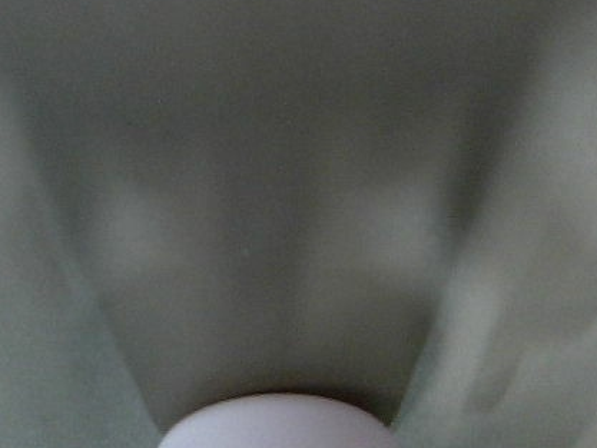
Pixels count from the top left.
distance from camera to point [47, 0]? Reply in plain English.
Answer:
Point [47, 0] sits 7.6 cm from the camera.
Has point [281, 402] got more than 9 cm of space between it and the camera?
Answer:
yes
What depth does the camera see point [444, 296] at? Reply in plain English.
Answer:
Point [444, 296] appears at a camera distance of 12.6 cm.
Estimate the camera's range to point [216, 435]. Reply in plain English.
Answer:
Point [216, 435] has a depth from the camera of 13.7 cm.
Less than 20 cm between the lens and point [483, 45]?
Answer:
yes
